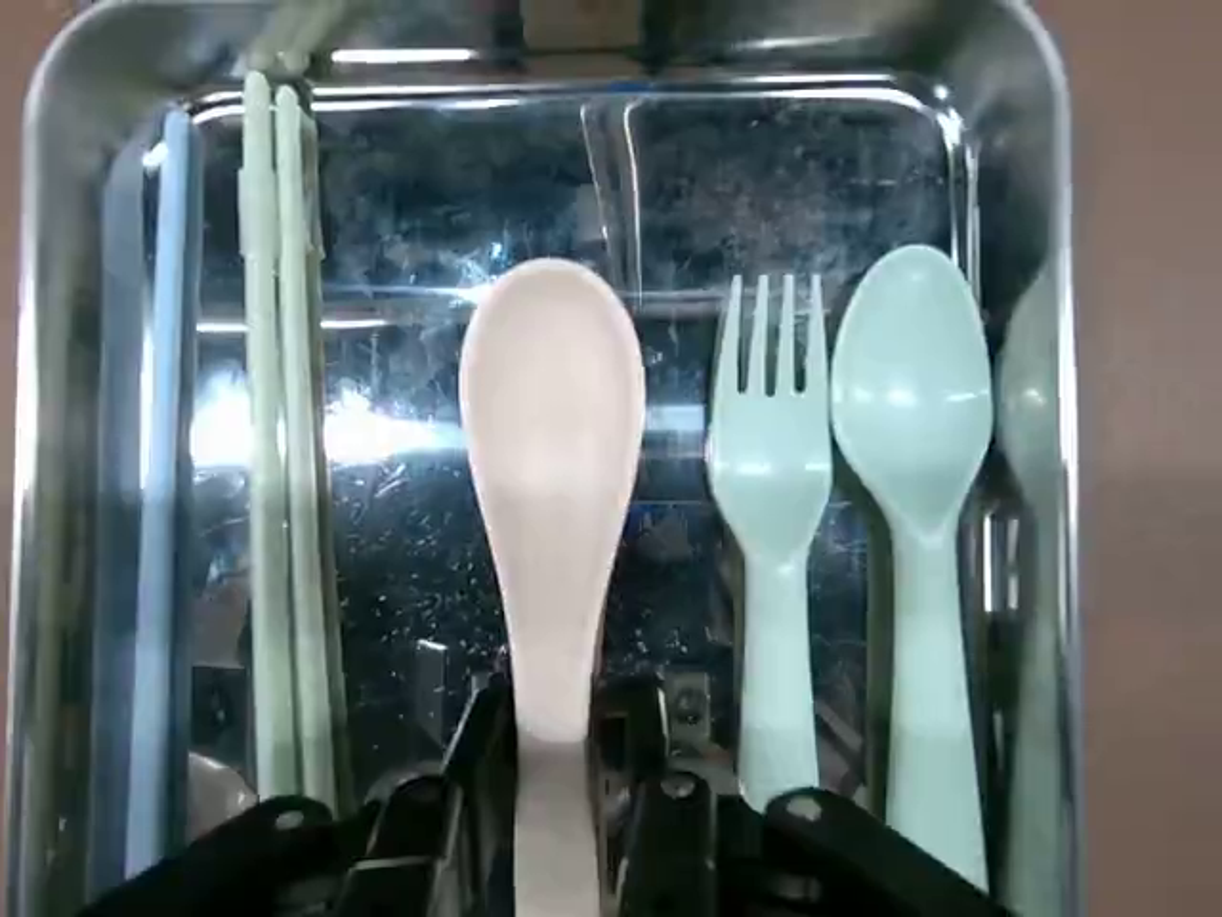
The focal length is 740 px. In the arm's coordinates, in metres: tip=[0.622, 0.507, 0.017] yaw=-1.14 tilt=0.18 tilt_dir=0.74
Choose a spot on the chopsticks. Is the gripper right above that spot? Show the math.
Chopsticks: pixel (277, 478)
Going straight down, the gripper lands at: (573, 720)
Gap right in the picture ≈ -0.065 m
Gap up in the picture ≈ 0.052 m
Picture right, in the arm's axes = (cos(yaw), sin(yaw)) = (cos(-1.14), sin(-1.14)) = (0.418, -0.909)
Picture up, in the arm's axes = (-sin(yaw), cos(yaw)) = (0.909, 0.418)
Move = gap right * picture right + gap up * picture up = -0.065 * (0.418, -0.909) + 0.052 * (0.909, 0.418) = (0.020, 0.081) m
Target = tip + move = (0.622, 0.507) + (0.020, 0.081) = (0.642, 0.588) m
Length of the move = sqrt(0.020^2 + 0.081^2) = 0.083 m
Lined up (within 0.02 m)? 0.083 >= 0.02, so no
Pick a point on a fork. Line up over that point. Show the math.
Fork: pixel (770, 459)
Going straight down, the gripper lands at: (573, 720)
Gap right in the picture ≈ 0.042 m
Gap up in the picture ≈ 0.055 m
Picture right, in the arm's axes = (cos(yaw), sin(yaw)) = (cos(-1.14), sin(-1.14)) = (0.418, -0.909)
Picture up, in the arm's axes = (-sin(yaw), cos(yaw)) = (0.909, 0.418)
Move = gap right * picture right + gap up * picture up = 0.042 * (0.418, -0.909) + 0.055 * (0.909, 0.418) = (0.068, -0.015) m
Target = tip + move = (0.622, 0.507) + (0.068, -0.015) = (0.690, 0.492) m
Length of the move = sqrt(0.068^2 + (-0.015)^2) = 0.070 m
Lined up before moving (within 0.02 m)? 0.070 >= 0.02, so no
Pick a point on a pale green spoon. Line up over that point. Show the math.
Pale green spoon: pixel (913, 402)
Going straight down, the gripper lands at: (573, 720)
Gap right in the picture ≈ 0.070 m
Gap up in the picture ≈ 0.066 m
Picture right, in the arm's axes = (cos(yaw), sin(yaw)) = (cos(-1.14), sin(-1.14)) = (0.418, -0.909)
Picture up, in the arm's axes = (-sin(yaw), cos(yaw)) = (0.909, 0.418)
Move = gap right * picture right + gap up * picture up = 0.070 * (0.418, -0.909) + 0.066 * (0.909, 0.418) = (0.089, -0.036) m
Target = tip + move = (0.622, 0.507) + (0.089, -0.036) = (0.711, 0.471) m
Length of the move = sqrt(0.089^2 + (-0.036)^2) = 0.096 m
Lined up before moving (within 0.02 m)? 0.096 >= 0.02, so no
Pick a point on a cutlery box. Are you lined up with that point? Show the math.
Cutlery box: pixel (58, 383)
Going straight down, the gripper lands at: (573, 720)
Gap right in the picture ≈ -0.107 m
Gap up in the picture ≈ 0.072 m
Picture right, in the arm's axes = (cos(yaw), sin(yaw)) = (cos(-1.14), sin(-1.14)) = (0.418, -0.909)
Picture up, in the arm's axes = (-sin(yaw), cos(yaw)) = (0.909, 0.418)
Move = gap right * picture right + gap up * picture up = -0.107 * (0.418, -0.909) + 0.072 * (0.909, 0.418) = (0.021, 0.127) m
Target = tip + move = (0.622, 0.507) + (0.021, 0.127) = (0.643, 0.634) m
Length of the move = sqrt(0.021^2 + 0.127^2) = 0.129 m
Lined up (within 0.02 m)? 0.129 >= 0.02, so no
